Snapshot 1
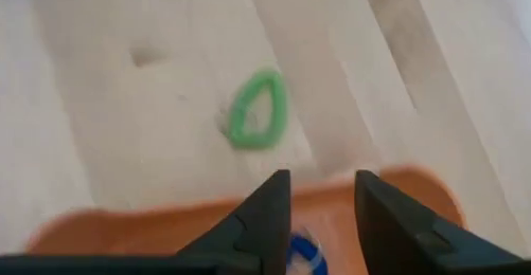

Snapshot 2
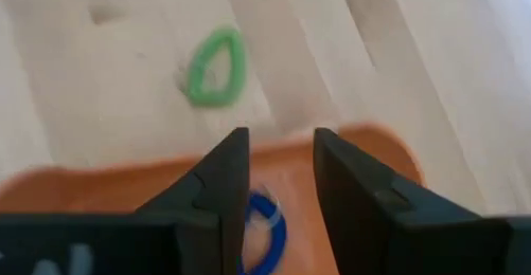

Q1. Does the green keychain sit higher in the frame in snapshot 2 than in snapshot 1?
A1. yes

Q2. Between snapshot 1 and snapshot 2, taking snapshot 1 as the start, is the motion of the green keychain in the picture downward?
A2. no

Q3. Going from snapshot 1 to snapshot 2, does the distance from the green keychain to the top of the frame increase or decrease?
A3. decrease

